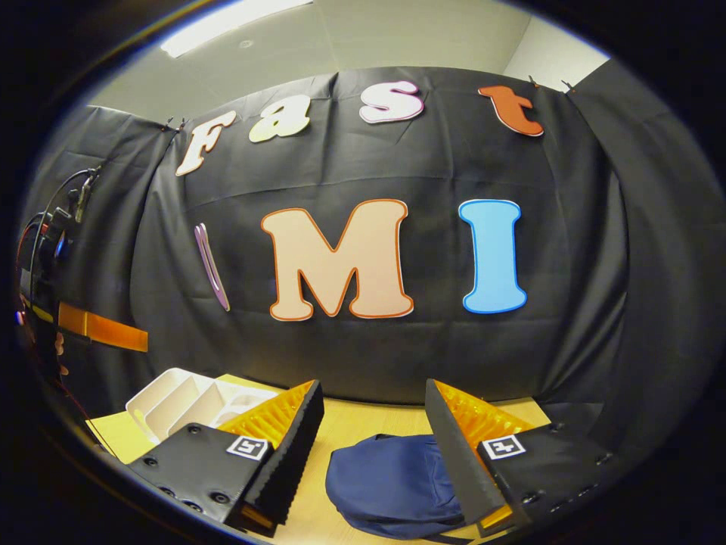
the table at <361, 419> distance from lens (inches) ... 21
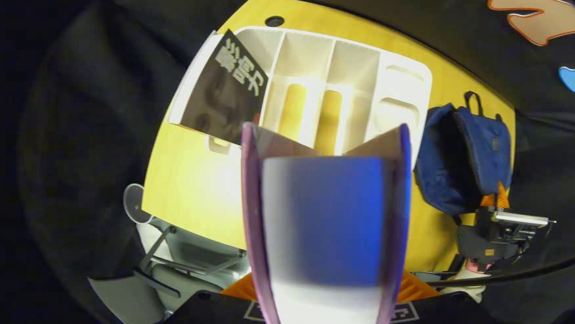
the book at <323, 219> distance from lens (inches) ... 2
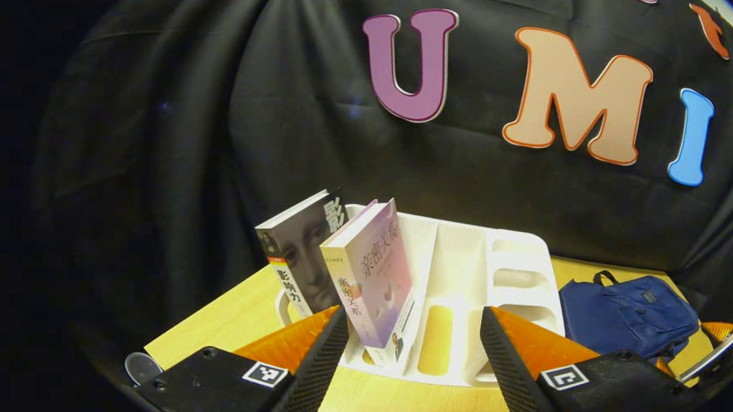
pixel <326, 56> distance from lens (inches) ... 23
